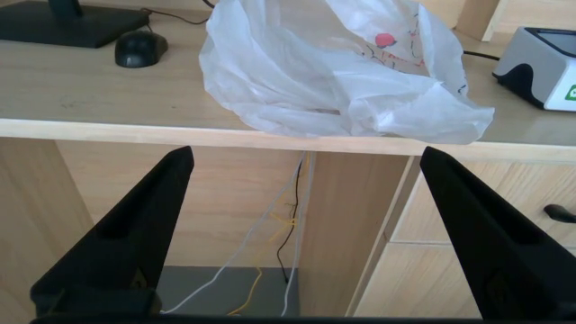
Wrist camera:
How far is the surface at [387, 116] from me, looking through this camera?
19.1 centimeters.
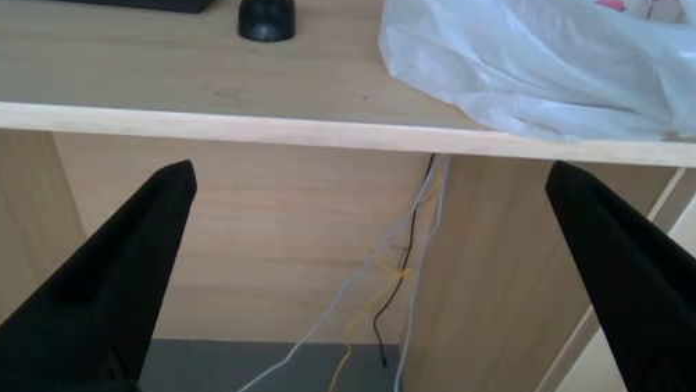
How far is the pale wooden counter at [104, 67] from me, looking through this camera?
32.4 centimeters.
